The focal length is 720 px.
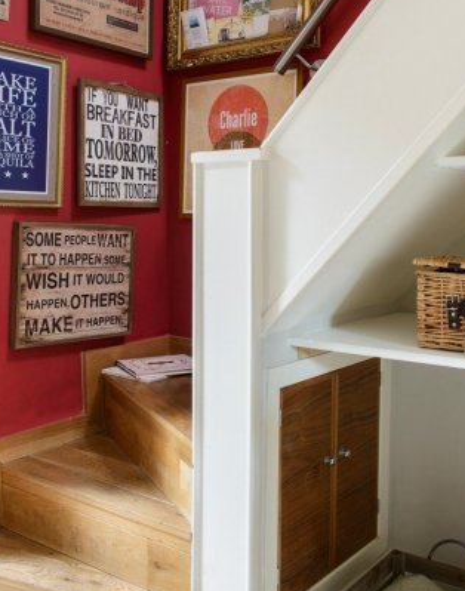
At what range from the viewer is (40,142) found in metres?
2.25

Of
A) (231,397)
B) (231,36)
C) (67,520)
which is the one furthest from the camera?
(231,36)

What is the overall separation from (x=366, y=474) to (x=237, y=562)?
57 centimetres

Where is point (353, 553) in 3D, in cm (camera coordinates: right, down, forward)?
(34, 73, 209)

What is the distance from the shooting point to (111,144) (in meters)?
2.49

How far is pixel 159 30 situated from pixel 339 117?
1402 millimetres

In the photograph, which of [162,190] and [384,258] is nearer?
[384,258]

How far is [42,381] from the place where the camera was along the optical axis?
2367 millimetres

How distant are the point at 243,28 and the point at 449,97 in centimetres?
129

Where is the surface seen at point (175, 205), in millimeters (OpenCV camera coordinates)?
(-219, -347, 2745)

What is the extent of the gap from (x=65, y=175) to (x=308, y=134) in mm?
1096

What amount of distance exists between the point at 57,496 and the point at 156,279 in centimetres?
94

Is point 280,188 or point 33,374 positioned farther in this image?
point 33,374

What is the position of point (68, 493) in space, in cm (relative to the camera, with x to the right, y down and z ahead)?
(-47, 56, 207)

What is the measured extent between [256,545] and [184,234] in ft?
4.38

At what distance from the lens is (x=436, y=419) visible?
85.7 inches

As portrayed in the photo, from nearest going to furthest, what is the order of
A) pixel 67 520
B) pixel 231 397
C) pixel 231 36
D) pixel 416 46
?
1. pixel 416 46
2. pixel 231 397
3. pixel 67 520
4. pixel 231 36

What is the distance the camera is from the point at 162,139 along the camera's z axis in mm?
2691

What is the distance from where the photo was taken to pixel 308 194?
5.12 feet

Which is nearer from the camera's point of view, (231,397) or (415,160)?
(415,160)

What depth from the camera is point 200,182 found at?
5.53ft

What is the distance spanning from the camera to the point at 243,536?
1.70 metres

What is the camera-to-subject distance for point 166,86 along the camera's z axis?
271cm
